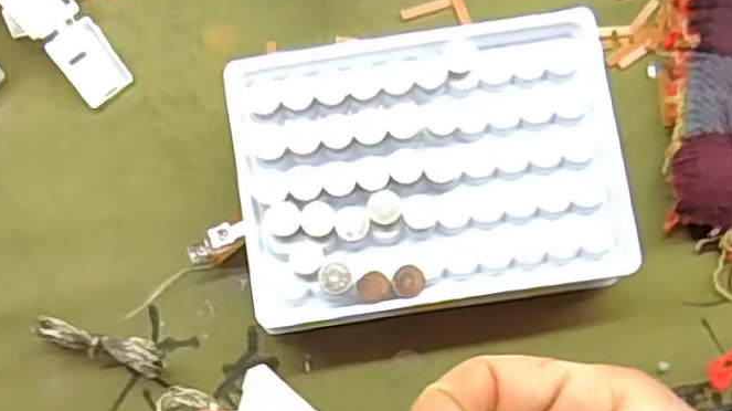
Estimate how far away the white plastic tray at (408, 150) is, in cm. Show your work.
Endpoints: (239, 200), (621, 145)
Real span ≈ 13.8 cm
Span in pixels = √((621 - 239)² + (200 - 145)²) = 386 px
Focal length ≈ 800 px
Distance from the camera = focal length × real span / span in pixels = 800 × 13.8 / 386 = 28.6 cm
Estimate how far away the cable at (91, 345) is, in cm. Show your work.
Endpoints: (37, 320), (164, 366)
Real span ≈ 4.8 cm
Span in pixels = √((164 - 37)² + (366 - 320)²) = 135 px
Distance from the camera = focal length × real span / span in pixels = 800 × 4.8 / 135 = 28.4 cm
